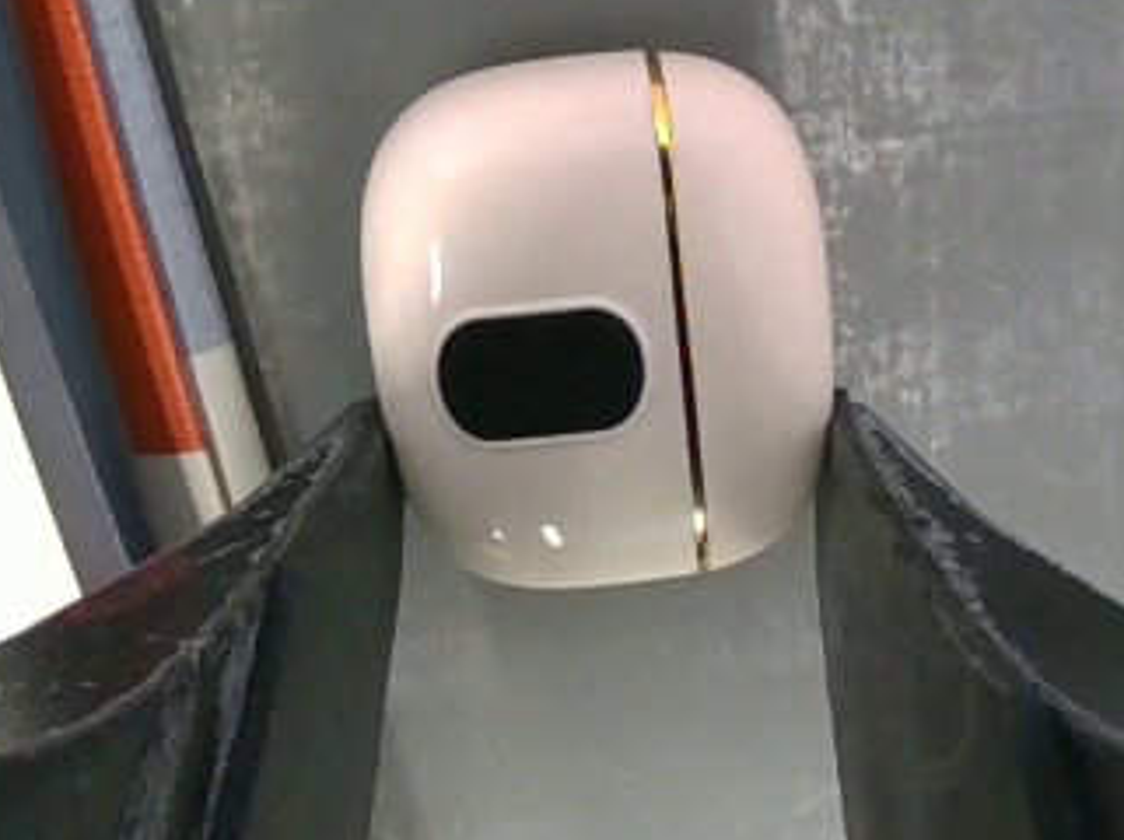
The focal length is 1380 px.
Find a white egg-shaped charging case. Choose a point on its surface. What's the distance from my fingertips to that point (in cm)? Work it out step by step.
Where the fingertips would meet: pixel (616, 432), depth ≈ 14.9 cm
White egg-shaped charging case: pixel (593, 225), depth ≈ 12.5 cm
Ahead = object depth − fingertip depth = 12.5 − 14.9 = -2.4 cm
Right of the fingertips ≈ -0.1 cm
Down from the fingertips ≈ -2.2 cm
Total distance = √(ahead² + right² + down²) = √((-2.4)² + (-0.1)² + (-2.2)²) = 3.3 cm
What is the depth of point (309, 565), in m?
0.100
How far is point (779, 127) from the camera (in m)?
0.132
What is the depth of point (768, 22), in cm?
14.2
